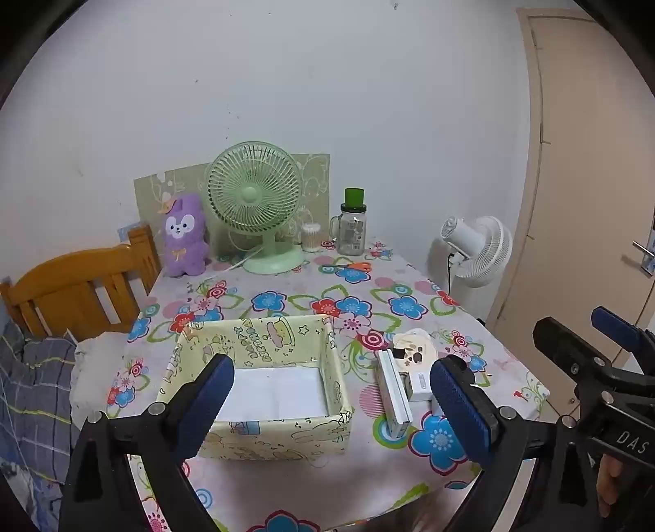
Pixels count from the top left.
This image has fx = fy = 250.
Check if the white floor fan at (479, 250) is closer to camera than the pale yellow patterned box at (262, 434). No
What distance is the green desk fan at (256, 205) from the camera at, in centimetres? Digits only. 48.7
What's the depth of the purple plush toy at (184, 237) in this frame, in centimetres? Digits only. 56.8
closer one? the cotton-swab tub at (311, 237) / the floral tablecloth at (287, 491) floral tablecloth
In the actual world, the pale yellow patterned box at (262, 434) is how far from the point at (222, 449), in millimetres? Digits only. 66
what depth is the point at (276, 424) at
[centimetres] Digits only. 19.0
